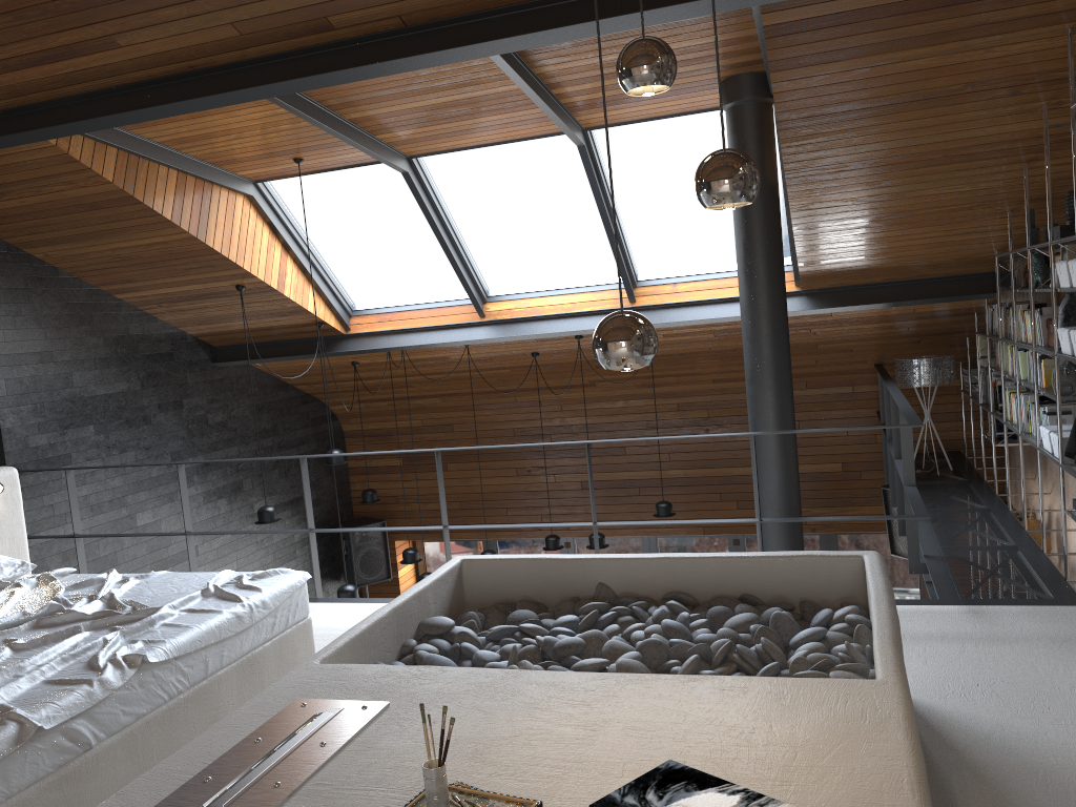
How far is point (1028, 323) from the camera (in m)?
5.97
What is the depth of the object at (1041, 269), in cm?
543.6
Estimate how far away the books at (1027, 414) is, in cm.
592.8
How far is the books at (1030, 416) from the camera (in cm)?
597.4
